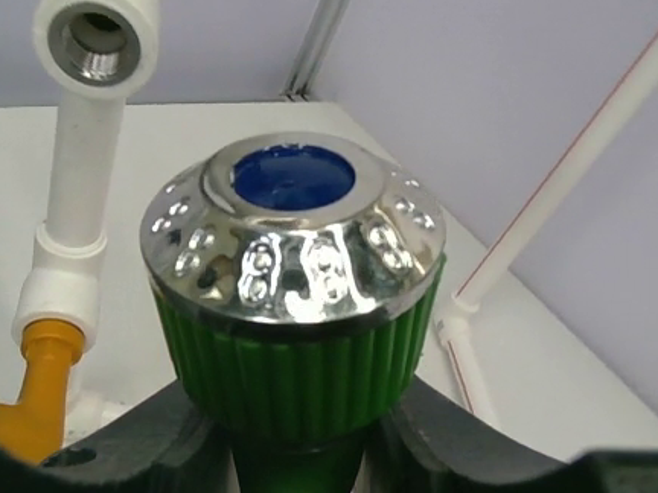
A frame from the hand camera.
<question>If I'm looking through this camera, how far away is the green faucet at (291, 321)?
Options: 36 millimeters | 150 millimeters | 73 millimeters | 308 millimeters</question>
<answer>73 millimeters</answer>
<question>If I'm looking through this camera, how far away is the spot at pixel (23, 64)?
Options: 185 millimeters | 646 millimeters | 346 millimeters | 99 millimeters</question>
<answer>646 millimeters</answer>
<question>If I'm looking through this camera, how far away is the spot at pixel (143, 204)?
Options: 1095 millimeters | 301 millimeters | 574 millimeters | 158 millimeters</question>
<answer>574 millimeters</answer>
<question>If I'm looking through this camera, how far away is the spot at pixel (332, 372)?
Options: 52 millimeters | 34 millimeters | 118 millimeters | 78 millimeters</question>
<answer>78 millimeters</answer>
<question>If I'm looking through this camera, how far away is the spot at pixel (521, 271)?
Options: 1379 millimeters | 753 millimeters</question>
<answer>753 millimeters</answer>
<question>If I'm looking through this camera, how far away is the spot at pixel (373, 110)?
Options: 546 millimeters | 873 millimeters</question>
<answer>873 millimeters</answer>
